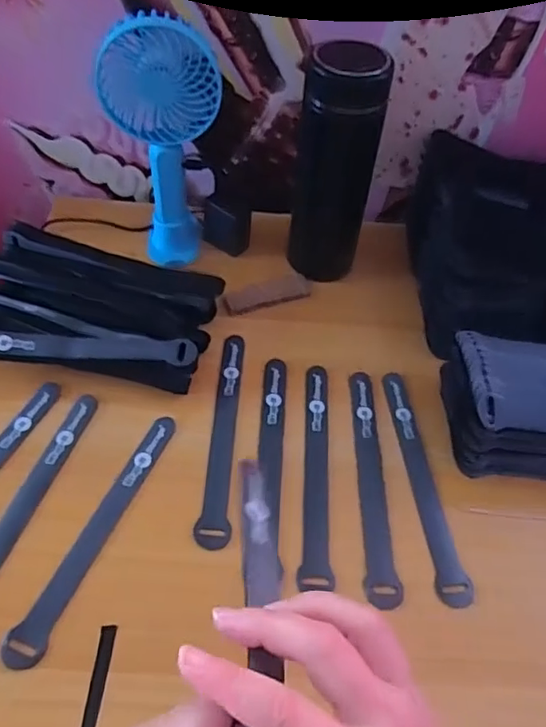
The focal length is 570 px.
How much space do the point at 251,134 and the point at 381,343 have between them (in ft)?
0.91

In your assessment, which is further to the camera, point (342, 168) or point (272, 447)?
point (342, 168)

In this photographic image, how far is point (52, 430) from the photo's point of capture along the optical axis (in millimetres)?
468

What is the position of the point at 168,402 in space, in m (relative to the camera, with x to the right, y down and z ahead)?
(-0.090, 0.033, 0.493)

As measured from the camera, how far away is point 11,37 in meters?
0.57

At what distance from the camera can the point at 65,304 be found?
52.2 centimetres

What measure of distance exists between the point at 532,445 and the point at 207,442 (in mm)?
255

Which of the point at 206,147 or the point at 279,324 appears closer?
the point at 279,324

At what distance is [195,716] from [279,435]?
27.4 centimetres

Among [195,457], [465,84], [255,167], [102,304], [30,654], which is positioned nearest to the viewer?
[30,654]

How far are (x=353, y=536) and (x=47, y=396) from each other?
27.9 cm

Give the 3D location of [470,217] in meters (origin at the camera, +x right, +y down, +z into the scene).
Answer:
(0.179, -0.133, 0.520)

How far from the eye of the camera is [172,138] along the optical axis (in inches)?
21.61

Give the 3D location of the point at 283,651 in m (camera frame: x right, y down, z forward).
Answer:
(0.004, 0.115, 0.227)

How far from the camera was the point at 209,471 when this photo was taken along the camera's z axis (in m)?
0.45

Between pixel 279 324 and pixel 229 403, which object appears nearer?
pixel 229 403

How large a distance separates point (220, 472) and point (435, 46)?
1.524 ft

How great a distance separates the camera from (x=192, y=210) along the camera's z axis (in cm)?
63.9

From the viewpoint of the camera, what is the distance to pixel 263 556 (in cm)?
29.1

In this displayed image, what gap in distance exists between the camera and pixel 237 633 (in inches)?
9.30

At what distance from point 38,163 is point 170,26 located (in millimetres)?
278

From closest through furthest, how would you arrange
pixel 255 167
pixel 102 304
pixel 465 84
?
1. pixel 102 304
2. pixel 465 84
3. pixel 255 167

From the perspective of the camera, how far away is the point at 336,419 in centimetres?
49.4
